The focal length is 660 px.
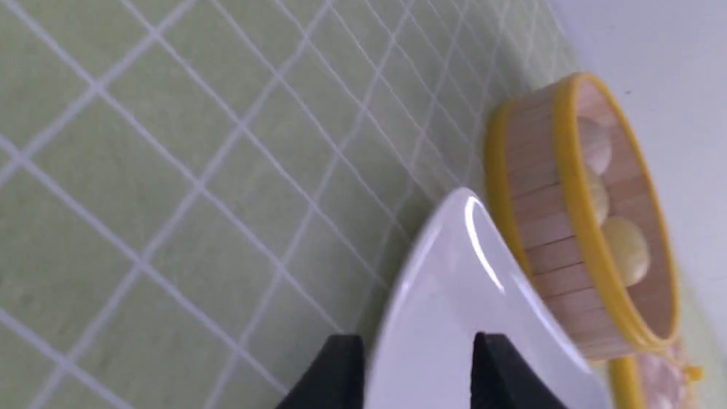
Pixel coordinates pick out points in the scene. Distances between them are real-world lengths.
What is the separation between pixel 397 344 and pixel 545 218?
0.604 ft

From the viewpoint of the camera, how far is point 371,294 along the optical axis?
30.1cm

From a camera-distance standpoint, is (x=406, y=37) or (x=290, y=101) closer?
(x=290, y=101)

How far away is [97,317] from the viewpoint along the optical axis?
0.191 metres

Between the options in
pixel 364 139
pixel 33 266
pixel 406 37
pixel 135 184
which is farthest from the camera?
pixel 406 37

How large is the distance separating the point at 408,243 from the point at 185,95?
14.2 cm

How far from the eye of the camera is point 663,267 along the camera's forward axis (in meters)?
0.560

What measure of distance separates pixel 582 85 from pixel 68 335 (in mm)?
457

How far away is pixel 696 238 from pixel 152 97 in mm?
895

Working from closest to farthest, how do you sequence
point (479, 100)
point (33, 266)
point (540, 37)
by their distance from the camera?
point (33, 266) → point (479, 100) → point (540, 37)

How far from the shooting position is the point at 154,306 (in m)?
0.206

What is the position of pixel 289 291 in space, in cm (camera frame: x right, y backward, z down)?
(-2.9, -25.6, 3.4)

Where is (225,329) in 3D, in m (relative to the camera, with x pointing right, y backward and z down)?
(-0.047, -0.225, 0.042)

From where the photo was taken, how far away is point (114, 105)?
0.221m

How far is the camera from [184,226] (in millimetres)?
226

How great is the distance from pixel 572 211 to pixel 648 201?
204mm

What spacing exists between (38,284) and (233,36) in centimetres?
14.2

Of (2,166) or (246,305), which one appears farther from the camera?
(246,305)

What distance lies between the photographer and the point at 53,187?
193mm

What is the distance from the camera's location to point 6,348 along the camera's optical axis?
0.168 m

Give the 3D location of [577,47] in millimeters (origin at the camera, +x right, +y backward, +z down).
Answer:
(261, -796, -193)

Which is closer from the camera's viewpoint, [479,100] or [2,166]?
[2,166]

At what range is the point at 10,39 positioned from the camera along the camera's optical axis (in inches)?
7.87
